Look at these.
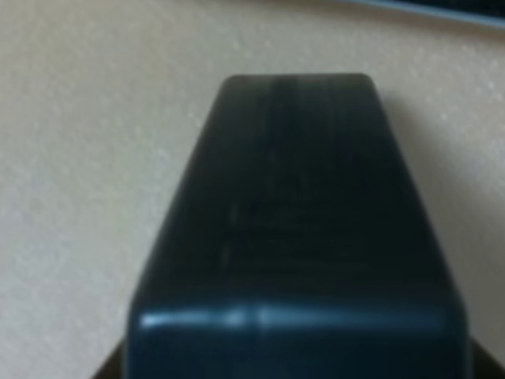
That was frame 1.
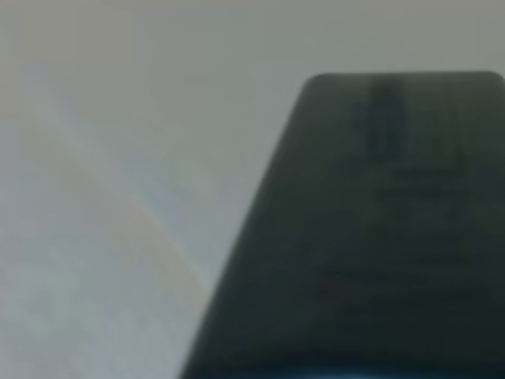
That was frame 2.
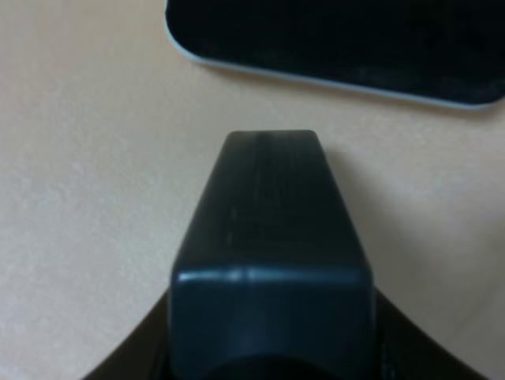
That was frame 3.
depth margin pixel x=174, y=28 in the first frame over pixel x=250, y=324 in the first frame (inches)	4.4
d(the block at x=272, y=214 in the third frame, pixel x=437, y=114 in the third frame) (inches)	5.4
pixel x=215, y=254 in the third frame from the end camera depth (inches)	3.4
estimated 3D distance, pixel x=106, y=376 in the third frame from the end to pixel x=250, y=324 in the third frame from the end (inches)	1.2
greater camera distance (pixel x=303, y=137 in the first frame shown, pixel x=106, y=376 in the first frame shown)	pixel x=303, y=137 in the first frame shown
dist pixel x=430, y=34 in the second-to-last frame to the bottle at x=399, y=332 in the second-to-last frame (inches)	6.2
